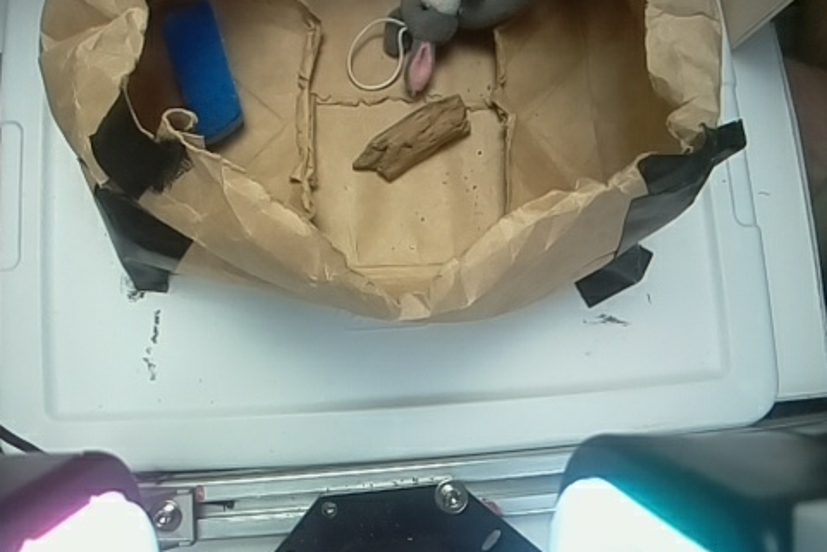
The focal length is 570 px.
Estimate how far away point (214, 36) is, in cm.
29.6
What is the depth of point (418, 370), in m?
0.29
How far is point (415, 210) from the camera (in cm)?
29.9
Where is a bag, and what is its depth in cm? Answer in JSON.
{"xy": [590, 93], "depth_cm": 30.6}
